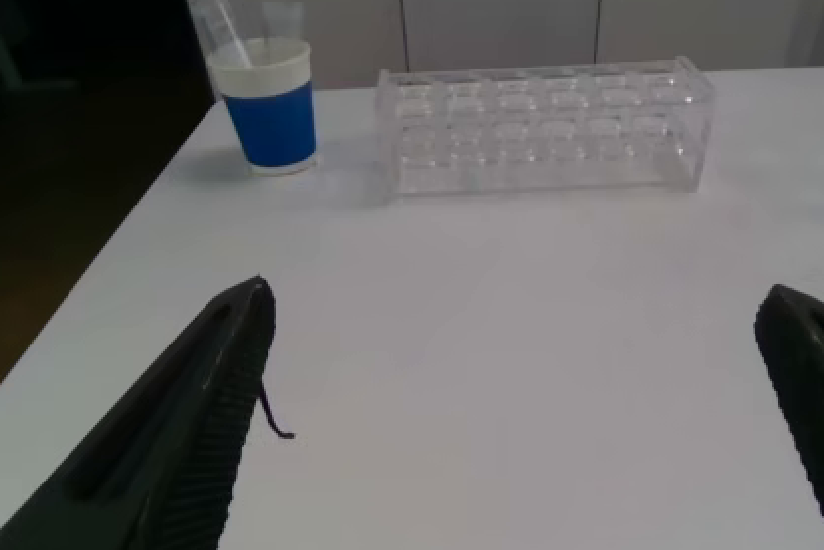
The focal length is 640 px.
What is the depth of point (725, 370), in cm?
34.0
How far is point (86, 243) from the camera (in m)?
1.967
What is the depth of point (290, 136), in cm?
51.3
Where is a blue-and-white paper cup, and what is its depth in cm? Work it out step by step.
Pixel: (265, 88)
Edge pixels: (258, 40), (267, 173)
Size in pixels = √((267 - 258)² + (173 - 40)²) = 133 px
Actual size ≈ 10.4 cm
Depth = focal length × actual size / size in pixels = 640 × 10.4 / 133 = 50.0 cm
